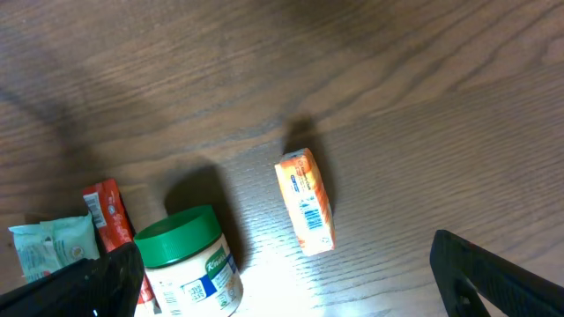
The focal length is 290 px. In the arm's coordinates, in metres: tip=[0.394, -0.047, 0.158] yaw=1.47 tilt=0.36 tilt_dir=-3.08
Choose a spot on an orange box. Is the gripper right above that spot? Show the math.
Orange box: at (300, 181)
Going straight down, the gripper lands at: (289, 193)
Offset right in the image ≈ 0.008 m
Offset up in the image ≈ 0.009 m
Image right, in the arm's axes = (cos(yaw), sin(yaw)) = (cos(1.47), sin(1.47)) = (0.101, 0.995)
Image up, in the arm's axes = (-sin(yaw), cos(yaw)) = (-0.995, 0.101)
Move = offset right × image right + offset up × image up = 0.008 × (0.101, 0.995) + 0.009 × (-0.995, 0.101) = (-0.008, 0.009) m
Goal = tip + move = (0.394, -0.047) + (-0.008, 0.009) = (0.386, -0.038) m
Length of the move = √((-0.008)² + 0.009²) = 0.012 m
Lined up (within 0.02 m)? 0.012 < 0.02, so yes
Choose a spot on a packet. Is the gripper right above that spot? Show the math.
Packet: at (55, 242)
Going straight down, the gripper lands at: (289, 193)
Offset right in the image ≈ -0.216 m
Offset up in the image ≈ -0.057 m
Image right, in the arm's axes = (cos(yaw), sin(yaw)) = (cos(1.47), sin(1.47)) = (0.101, 0.995)
Image up, in the arm's axes = (-sin(yaw), cos(yaw)) = (-0.995, 0.101)
Move = offset right × image right + offset up × image up = -0.216 × (0.101, 0.995) + (-0.057) × (-0.995, 0.101) = (0.035, -0.221) m
Goal = tip + move = (0.394, -0.047) + (0.035, -0.221) = (0.429, -0.268) m
Length of the move = √(0.035² + (-0.221)²) = 0.224 m
Lined up (within 0.02 m)? 0.224 ≥ 0.02, so no
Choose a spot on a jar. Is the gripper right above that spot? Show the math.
Jar: at (190, 269)
Going straight down, the gripper lands at: (289, 193)
Offset right in the image ≈ -0.072 m
Offset up in the image ≈ -0.056 m
Image right, in the arm's axes = (cos(yaw), sin(yaw)) = (cos(1.47), sin(1.47)) = (0.101, 0.995)
Image up, in the arm's axes = (-sin(yaw), cos(yaw)) = (-0.995, 0.101)
Move = offset right × image right + offset up × image up = -0.072 × (0.101, 0.995) + (-0.056) × (-0.995, 0.101) = (0.048, -0.077) m
Goal = tip + move = (0.394, -0.047) + (0.048, -0.077) = (0.442, -0.124) m
Length of the move = √(0.048² + (-0.077)²) = 0.091 m
Lined up (within 0.02 m)? 0.091 ≥ 0.02, so no
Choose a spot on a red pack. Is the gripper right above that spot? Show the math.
Red pack: at (102, 198)
Going straight down, the gripper lands at: (289, 193)
Offset right in the image ≈ -0.176 m
Offset up in the image ≈ -0.017 m
Image right, in the arm's axes = (cos(yaw), sin(yaw)) = (cos(1.47), sin(1.47)) = (0.101, 0.995)
Image up, in the arm's axes = (-sin(yaw), cos(yaw)) = (-0.995, 0.101)
Move = offset right × image right + offset up × image up = -0.176 × (0.101, 0.995) + (-0.017) × (-0.995, 0.101) = (-0.001, -0.177) m
Goal = tip + move = (0.394, -0.047) + (-0.001, -0.177) = (0.393, -0.224) m
Length of the move = √((-0.001)² + (-0.177)²) = 0.177 m
Lined up (within 0.02 m)? 0.177 ≥ 0.02, so no
